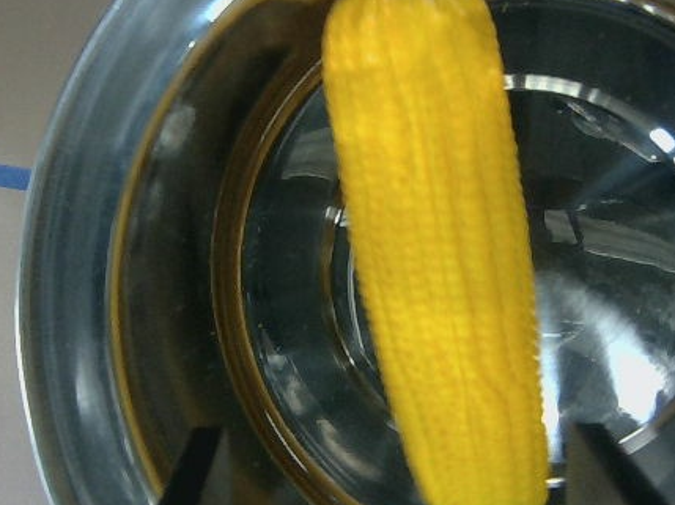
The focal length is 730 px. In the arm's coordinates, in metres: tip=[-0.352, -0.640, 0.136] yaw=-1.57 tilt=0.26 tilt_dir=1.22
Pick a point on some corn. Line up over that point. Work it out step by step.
Corn: at (413, 62)
Going straight down, the gripper lands at: (424, 392)
Gap right in the image ~ -0.001 m
Gap up in the image ~ 0.092 m
Image right, in the arm's axes = (cos(yaw), sin(yaw)) = (cos(-1.57), sin(-1.57)) = (0.001, -1.000)
Image up, in the arm's axes = (-sin(yaw), cos(yaw)) = (1.000, 0.001)
Move = gap right * image right + gap up * image up = -0.001 * (0.001, -1.000) + 0.092 * (1.000, 0.001) = (0.092, 0.001) m
Target = tip + move = (-0.352, -0.640) + (0.092, 0.001) = (-0.260, -0.639) m
Length of the move = sqrt(0.092**2 + 0.001**2) = 0.092 m
Lined up before moving (within 0.02 m)? 0.092 >= 0.02, so no
